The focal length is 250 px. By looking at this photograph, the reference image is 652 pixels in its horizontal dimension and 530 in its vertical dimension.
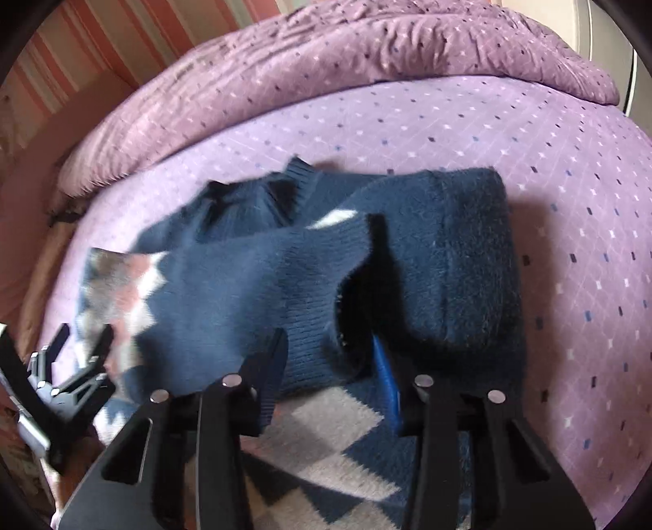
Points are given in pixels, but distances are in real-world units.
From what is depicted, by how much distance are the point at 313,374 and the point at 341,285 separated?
0.05 meters

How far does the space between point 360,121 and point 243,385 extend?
12.30 inches

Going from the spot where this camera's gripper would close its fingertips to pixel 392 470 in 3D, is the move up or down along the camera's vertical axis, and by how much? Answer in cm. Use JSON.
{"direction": "down", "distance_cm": 6.0}

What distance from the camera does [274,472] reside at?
113 mm

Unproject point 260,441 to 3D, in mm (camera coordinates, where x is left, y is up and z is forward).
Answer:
(41, -107, 125)

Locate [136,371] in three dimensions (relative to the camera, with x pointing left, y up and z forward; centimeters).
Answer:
(17.3, -9.4, 16.6)

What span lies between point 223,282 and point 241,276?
1.9 centimetres

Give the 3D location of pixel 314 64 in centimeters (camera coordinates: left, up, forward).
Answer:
(1.9, 32.9, 30.7)

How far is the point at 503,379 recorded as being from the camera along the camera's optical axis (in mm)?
97

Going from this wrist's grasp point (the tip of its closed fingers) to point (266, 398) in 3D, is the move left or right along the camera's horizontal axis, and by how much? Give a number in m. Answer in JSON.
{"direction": "left", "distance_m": 0.021}

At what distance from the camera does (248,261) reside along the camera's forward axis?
17.1cm

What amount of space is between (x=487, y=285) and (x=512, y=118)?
28.2 cm

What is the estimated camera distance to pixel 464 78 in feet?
0.96

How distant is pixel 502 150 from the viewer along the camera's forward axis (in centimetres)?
19.7

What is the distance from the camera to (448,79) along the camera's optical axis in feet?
0.98

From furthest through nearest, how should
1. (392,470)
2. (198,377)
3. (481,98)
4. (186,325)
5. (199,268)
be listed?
(481,98), (199,268), (186,325), (198,377), (392,470)

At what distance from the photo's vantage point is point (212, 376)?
146 millimetres

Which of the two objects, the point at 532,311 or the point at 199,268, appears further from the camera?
the point at 199,268

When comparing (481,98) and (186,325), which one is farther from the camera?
(481,98)

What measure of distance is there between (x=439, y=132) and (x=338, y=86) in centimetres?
21.5

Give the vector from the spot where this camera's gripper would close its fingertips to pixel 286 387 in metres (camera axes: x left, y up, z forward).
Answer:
(0.024, -0.031, 0.000)

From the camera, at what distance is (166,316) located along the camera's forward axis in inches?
7.30

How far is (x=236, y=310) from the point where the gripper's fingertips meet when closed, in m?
0.07

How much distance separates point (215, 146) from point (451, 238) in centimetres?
41.1

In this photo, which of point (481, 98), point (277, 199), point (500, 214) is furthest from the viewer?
point (481, 98)

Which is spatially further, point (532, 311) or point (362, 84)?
point (362, 84)

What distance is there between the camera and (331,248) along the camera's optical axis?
5.74 inches
